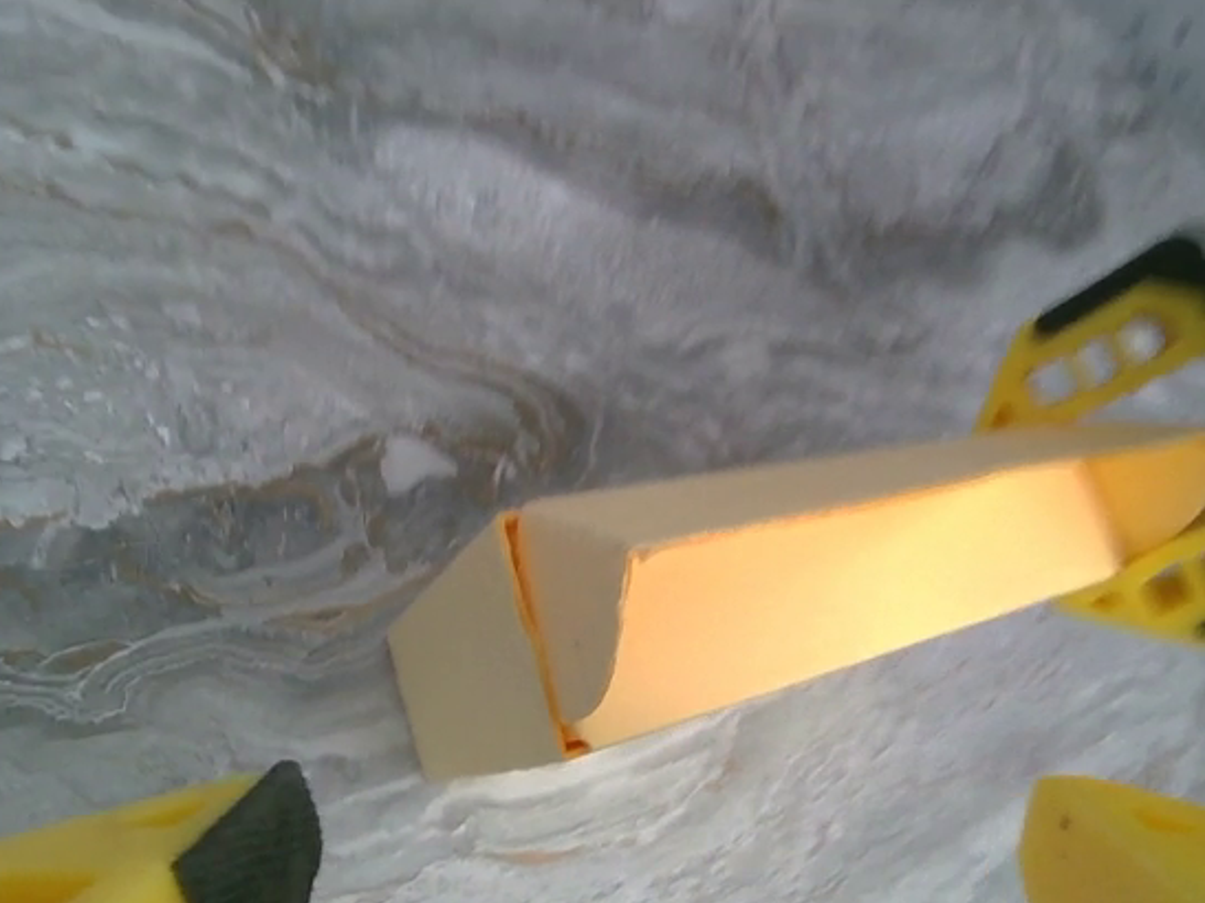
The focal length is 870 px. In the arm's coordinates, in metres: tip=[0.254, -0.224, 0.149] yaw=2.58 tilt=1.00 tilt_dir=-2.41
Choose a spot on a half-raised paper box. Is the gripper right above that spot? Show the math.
Half-raised paper box: pixel (604, 617)
Where the gripper would land: (433, 897)
Error right in the picture ≈ 0.000 m
Error up in the picture ≈ 0.031 m
Picture right, in the arm's axes = (cos(yaw), sin(yaw)) = (cos(2.58), sin(2.58)) = (-0.846, 0.533)
Picture up, in the arm's axes = (-sin(yaw), cos(yaw)) = (-0.533, -0.846)
Move = error right · picture right + error up · picture up = 0.000 · (-0.846, 0.533) + 0.031 · (-0.533, -0.846) = (-0.017, -0.026) m
New position = tip + move = (0.254, -0.224) + (-0.017, -0.026) = (0.237, -0.250) m
Length of the move = √((-0.017)² + (-0.026)²) = 0.031 m
Lined up (within 0.02 m)? 0.031 ≥ 0.02, so no
